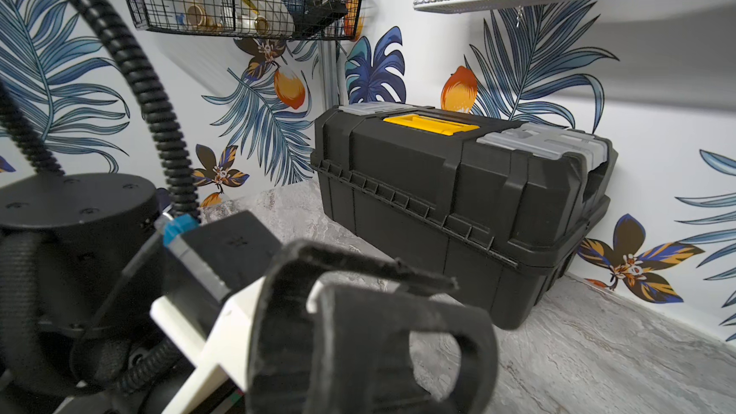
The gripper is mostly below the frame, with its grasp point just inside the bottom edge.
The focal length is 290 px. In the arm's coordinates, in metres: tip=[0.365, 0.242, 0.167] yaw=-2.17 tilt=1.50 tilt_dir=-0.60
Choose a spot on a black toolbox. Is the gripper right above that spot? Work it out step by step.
Black toolbox: pixel (473, 196)
Spot straight below the gripper: below the image
Error right in the image ≈ 0.092 m
Error up in the image ≈ 0.230 m
Image right, in the arm's axes = (cos(yaw), sin(yaw)) = (cos(-2.17), sin(-2.17)) = (-0.564, -0.826)
Image up, in the arm's axes = (-sin(yaw), cos(yaw)) = (0.826, -0.564)
Move = error right × image right + error up × image up = 0.092 × (-0.564, -0.826) + 0.230 × (0.826, -0.564) = (0.138, -0.206) m
Target = tip + move = (0.365, 0.242) + (0.138, -0.206) = (0.503, 0.036) m
Distance to move = √(0.138² + (-0.206)²) = 0.248 m
Lined up (within 0.02 m)? 0.248 ≥ 0.02, so no
